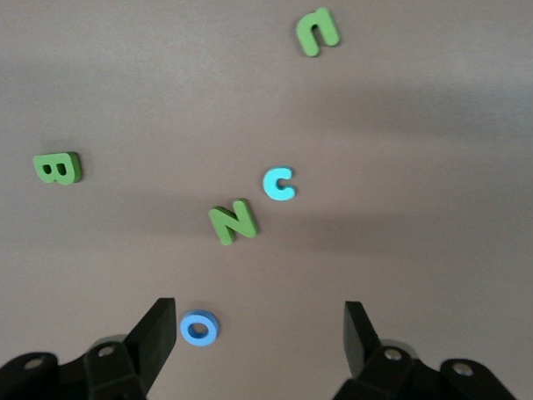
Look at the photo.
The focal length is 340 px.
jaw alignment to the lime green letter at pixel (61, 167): Left 16.2 cm, up 7.3 cm
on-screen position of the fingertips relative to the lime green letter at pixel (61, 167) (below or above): Below
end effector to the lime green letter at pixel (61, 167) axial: 10.6 cm
